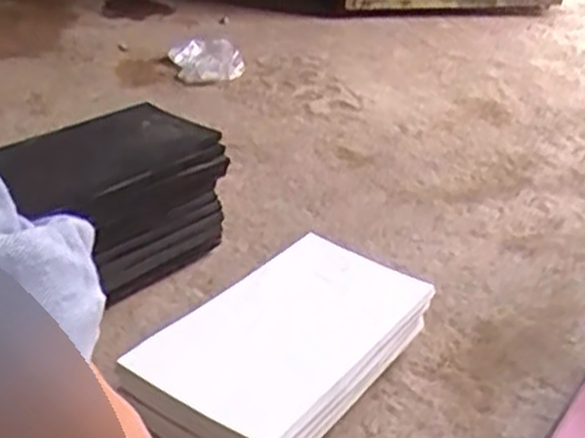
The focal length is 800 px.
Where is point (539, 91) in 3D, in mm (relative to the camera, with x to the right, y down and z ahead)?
(485, -252, 1576)

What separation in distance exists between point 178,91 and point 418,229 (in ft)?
1.794

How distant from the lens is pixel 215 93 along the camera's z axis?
54.04 inches

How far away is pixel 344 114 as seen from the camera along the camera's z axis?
55.40 inches

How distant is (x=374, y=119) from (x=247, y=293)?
67.1 cm

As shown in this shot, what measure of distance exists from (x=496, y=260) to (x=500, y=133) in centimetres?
44.4

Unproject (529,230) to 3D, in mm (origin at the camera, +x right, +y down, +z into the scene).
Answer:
(325, 16, 1098)

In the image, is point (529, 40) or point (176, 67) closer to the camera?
point (176, 67)

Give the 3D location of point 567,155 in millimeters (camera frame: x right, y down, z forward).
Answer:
(461, -107, 1343)

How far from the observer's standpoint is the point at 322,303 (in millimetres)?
773

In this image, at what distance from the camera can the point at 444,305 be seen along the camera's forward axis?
0.925 meters

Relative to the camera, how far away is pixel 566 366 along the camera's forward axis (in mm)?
850

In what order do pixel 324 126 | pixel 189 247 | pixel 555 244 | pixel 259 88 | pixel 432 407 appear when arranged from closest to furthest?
pixel 432 407
pixel 189 247
pixel 555 244
pixel 324 126
pixel 259 88

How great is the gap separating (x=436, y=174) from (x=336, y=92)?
327 mm

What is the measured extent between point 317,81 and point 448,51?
1.413 ft

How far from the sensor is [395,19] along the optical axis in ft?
6.071

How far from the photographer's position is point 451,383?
804mm

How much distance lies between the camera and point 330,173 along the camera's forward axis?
1176mm

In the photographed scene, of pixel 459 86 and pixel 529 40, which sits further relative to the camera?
pixel 529 40

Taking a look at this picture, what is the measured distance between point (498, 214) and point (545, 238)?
0.254 feet

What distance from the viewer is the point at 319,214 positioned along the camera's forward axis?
3.495 feet

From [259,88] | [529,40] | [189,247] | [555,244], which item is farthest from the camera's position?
[529,40]

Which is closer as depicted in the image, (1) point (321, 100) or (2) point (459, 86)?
(1) point (321, 100)
